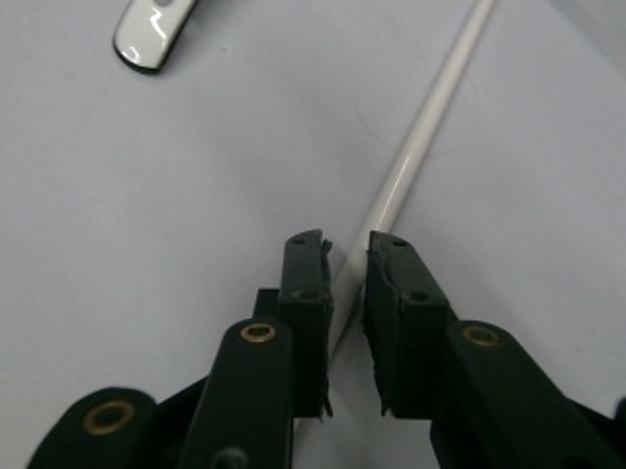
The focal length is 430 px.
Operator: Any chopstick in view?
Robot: yes
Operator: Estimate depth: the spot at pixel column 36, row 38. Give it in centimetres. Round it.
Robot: 12 cm
